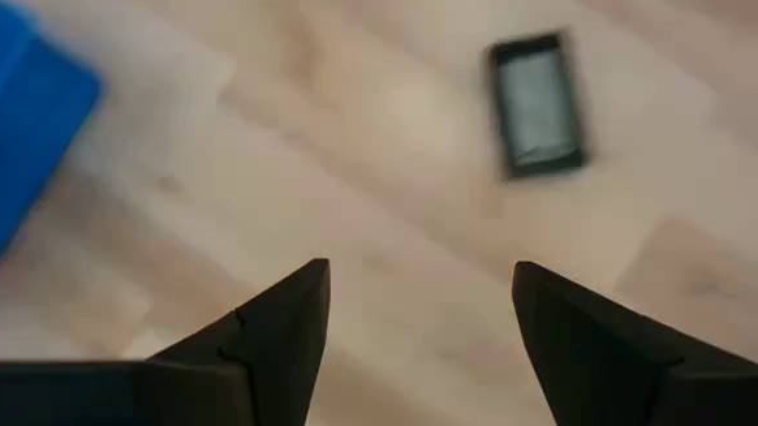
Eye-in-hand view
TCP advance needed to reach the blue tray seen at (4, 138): 88 millimeters
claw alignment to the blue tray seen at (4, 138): left: 179 millimeters / up: 19 millimeters
